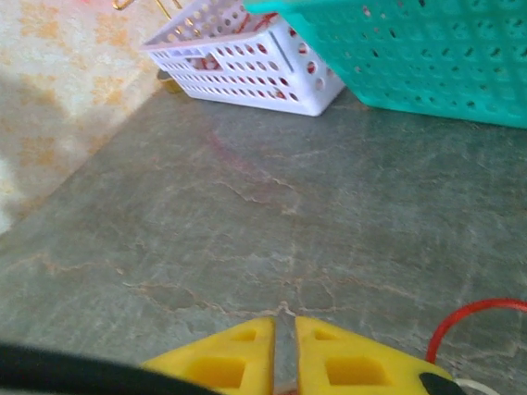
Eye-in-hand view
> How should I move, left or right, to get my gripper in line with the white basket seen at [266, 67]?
Easy: left.
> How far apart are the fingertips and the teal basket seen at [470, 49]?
About 5.4 in from the teal basket seen at [470, 49].
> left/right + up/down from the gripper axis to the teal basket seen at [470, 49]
Aligning the claw with the teal basket seen at [470, 49] in gripper coordinates takes 3.0 in right and 2.5 in up.
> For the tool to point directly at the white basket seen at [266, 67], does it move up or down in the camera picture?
Up, toward the white basket seen at [266, 67].
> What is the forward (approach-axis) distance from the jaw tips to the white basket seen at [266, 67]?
Close to 8.5 in.
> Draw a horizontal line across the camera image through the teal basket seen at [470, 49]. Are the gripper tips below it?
Yes.
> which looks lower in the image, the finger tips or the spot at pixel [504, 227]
The finger tips are lower in the image.
